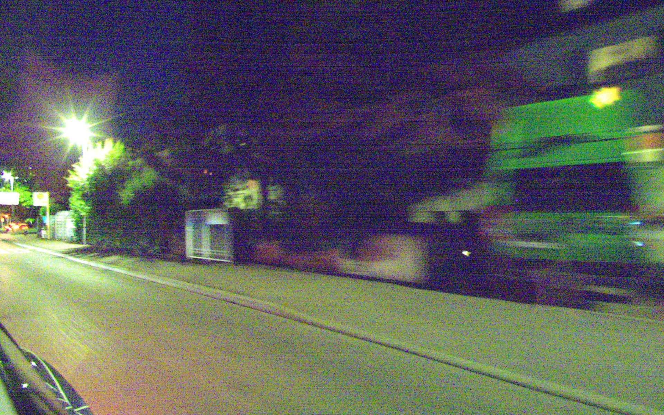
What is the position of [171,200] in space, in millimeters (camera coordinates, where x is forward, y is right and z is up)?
(13811, -6218, 220)

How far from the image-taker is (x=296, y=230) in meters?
10.2

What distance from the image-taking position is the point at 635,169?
4703 mm

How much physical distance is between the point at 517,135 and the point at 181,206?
10895 mm

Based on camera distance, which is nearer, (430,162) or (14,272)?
(430,162)

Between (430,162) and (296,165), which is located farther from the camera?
(296,165)

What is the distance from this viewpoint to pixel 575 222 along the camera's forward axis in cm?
500

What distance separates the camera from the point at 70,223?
71.1ft

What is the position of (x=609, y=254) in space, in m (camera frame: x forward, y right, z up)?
(4.78, 3.92, -0.65)

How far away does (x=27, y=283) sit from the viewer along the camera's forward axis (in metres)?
8.30

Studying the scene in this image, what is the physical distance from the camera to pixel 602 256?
4830 millimetres

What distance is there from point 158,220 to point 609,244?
13035 millimetres

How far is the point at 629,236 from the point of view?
15.3 feet

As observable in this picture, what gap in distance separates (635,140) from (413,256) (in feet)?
12.3

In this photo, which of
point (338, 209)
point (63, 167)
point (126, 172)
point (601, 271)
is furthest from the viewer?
point (63, 167)

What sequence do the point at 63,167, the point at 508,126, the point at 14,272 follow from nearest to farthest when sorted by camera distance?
the point at 508,126 → the point at 14,272 → the point at 63,167

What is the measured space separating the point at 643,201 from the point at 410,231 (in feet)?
12.3

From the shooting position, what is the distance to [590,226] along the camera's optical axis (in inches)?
192

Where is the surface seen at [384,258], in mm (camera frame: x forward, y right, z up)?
(7274, 1220, -1060)

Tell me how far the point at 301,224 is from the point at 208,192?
4.76 m

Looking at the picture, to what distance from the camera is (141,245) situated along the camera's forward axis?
45.0 ft

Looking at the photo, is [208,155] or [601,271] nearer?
[601,271]

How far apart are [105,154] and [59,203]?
32752mm
